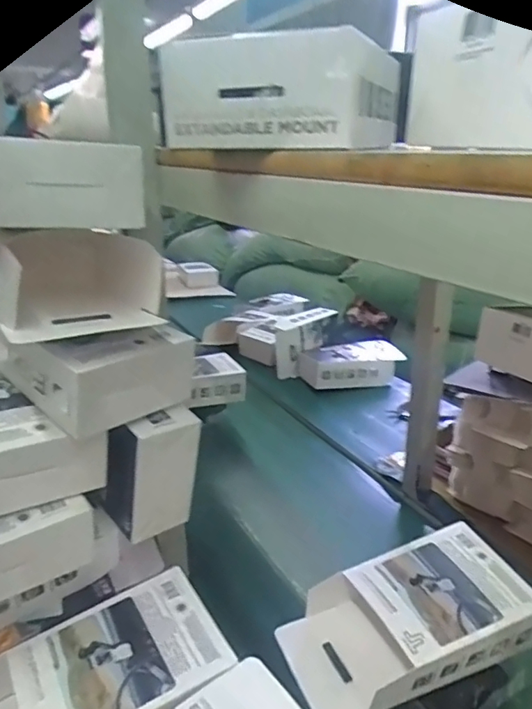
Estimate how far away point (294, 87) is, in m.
0.367
